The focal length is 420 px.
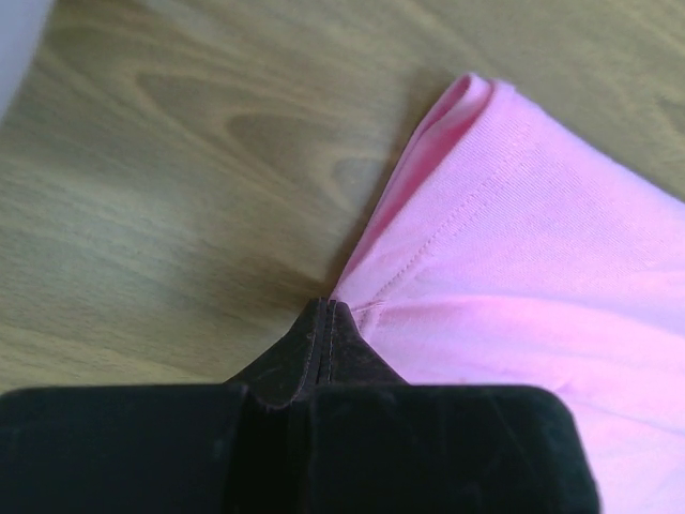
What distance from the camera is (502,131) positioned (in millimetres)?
139

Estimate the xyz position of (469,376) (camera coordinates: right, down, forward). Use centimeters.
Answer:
(5.3, 4.8, 17.9)

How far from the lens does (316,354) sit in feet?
0.308

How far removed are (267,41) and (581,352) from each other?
0.179 m

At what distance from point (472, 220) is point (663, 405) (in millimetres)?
156

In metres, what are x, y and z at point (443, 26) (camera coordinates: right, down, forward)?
(0.031, -0.076, 0.133)

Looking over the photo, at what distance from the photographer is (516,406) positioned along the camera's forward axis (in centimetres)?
3.3

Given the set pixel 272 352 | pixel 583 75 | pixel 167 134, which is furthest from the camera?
pixel 583 75

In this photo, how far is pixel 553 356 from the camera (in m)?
0.184

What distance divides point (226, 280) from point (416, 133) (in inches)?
3.25

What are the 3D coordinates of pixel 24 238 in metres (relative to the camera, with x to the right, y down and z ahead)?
(-0.099, -0.008, 0.128)

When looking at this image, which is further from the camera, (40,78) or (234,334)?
(234,334)

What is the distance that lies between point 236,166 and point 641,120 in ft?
0.500

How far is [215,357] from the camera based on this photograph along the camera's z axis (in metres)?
0.155

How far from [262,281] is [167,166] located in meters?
0.049

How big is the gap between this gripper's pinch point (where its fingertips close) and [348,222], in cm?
3.1

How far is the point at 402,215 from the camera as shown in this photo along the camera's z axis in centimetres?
14.7

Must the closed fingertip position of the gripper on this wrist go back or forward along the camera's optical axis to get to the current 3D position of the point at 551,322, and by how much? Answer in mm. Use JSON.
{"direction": "forward", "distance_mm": 28}

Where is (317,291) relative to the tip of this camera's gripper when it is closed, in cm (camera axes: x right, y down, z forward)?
(-0.5, -0.6, 0.5)

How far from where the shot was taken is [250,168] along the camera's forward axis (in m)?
0.135

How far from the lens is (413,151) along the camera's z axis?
0.142 meters

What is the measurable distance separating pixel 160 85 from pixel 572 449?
0.133m

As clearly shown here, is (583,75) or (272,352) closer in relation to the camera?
(272,352)

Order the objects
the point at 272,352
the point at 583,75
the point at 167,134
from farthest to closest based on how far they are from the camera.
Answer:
the point at 583,75 → the point at 167,134 → the point at 272,352

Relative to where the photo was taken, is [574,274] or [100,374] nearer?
[100,374]

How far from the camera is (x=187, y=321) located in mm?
148

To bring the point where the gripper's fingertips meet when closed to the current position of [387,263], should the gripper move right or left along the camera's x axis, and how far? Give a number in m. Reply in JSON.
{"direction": "right", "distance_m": 0.021}
